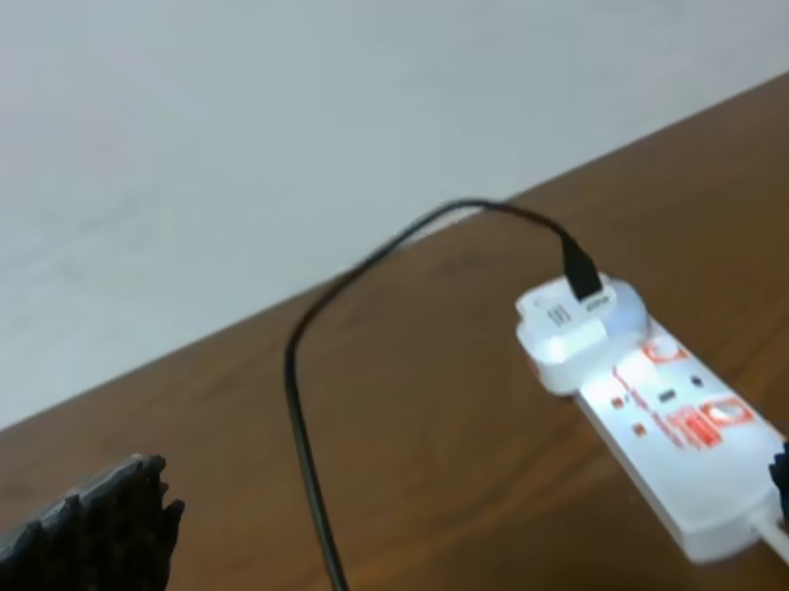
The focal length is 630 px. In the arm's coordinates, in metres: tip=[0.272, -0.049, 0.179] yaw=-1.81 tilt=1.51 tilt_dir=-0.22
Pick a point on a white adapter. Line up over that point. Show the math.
White adapter: at (578, 330)
Spot straight below the gripper: below the image
Error right in the image ≈ 0.025 m
Error up in the image ≈ 0.209 m
Image right, in the arm's axes = (cos(yaw), sin(yaw)) = (cos(-1.81), sin(-1.81)) = (-0.237, -0.972)
Image up, in the arm's axes = (-sin(yaw), cos(yaw)) = (0.972, -0.237)
Move = error right × image right + error up × image up = 0.025 × (-0.237, -0.972) + 0.209 × (0.972, -0.237) = (0.197, -0.074) m
New position = tip + move = (0.272, -0.049) + (0.197, -0.074) = (0.469, -0.123) m
Length of the move = √(0.197² + (-0.074)²) = 0.210 m
Lined up before moving (within 0.02 m)? 0.210 ≥ 0.02, so no
